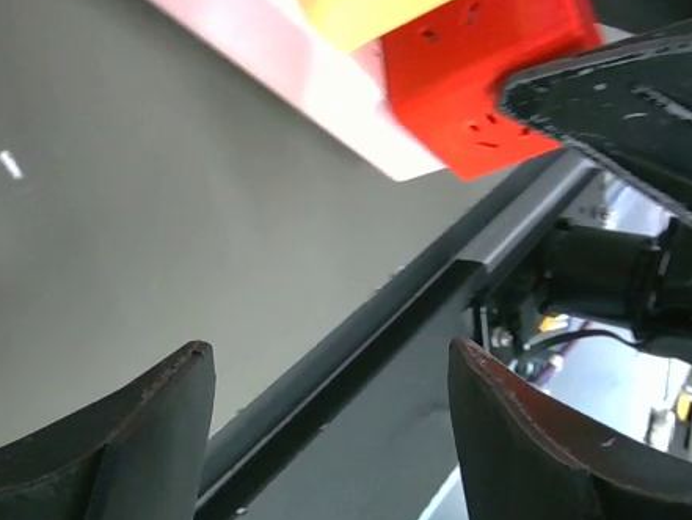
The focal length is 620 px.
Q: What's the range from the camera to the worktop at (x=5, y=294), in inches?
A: It's 6 inches away.
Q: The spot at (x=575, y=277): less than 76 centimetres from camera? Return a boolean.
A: true
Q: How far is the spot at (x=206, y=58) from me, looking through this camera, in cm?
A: The camera is 19 centimetres from the spot at (x=206, y=58).
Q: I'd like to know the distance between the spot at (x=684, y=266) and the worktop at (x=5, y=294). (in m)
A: Somewhere around 0.34 metres.
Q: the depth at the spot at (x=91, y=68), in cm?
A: Roughly 16 centimetres.
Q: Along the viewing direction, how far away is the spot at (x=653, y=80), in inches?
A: 6 inches, roughly.
